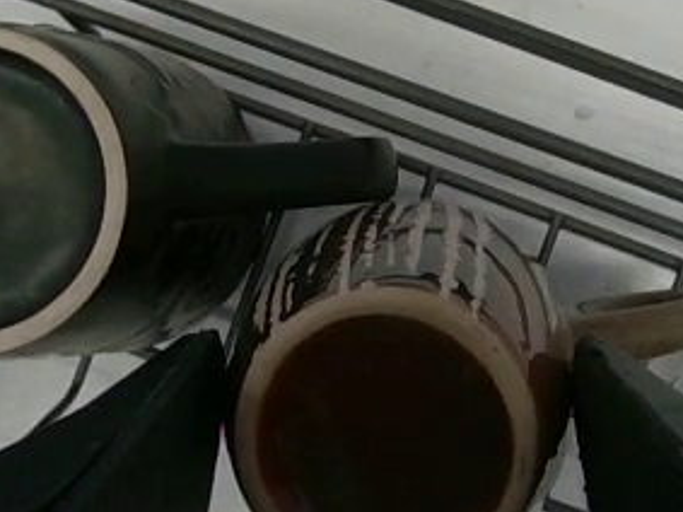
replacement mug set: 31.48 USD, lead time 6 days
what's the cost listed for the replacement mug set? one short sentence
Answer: The replacement mug set costs 31.48 USD.
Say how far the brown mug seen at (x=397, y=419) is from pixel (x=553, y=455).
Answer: About 2.4 centimeters.
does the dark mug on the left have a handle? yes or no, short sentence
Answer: Yes, the dark mug on the left has a handle.
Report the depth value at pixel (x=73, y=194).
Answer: About 14.2 centimeters.
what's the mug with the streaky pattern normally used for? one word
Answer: Drinking
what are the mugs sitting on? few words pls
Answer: A metal wire rack
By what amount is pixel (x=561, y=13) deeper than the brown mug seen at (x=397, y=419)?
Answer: About 9.5 centimeters.
